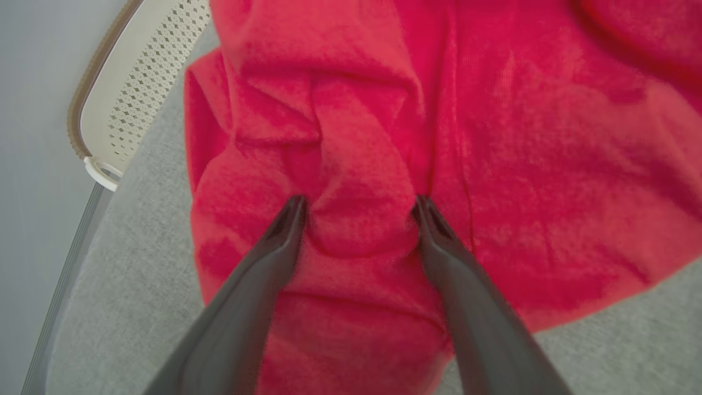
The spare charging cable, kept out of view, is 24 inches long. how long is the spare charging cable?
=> 24 inches
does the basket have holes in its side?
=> Yes, it does.
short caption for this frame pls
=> Gripper over a rumpled red cloth
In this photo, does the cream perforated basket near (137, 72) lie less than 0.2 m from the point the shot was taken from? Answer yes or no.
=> No
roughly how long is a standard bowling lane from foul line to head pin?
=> It's 60 feet, or about 18.3 metres, from the foul line to the head pin.
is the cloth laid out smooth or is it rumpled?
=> It's rumpled, with several folds and creases.
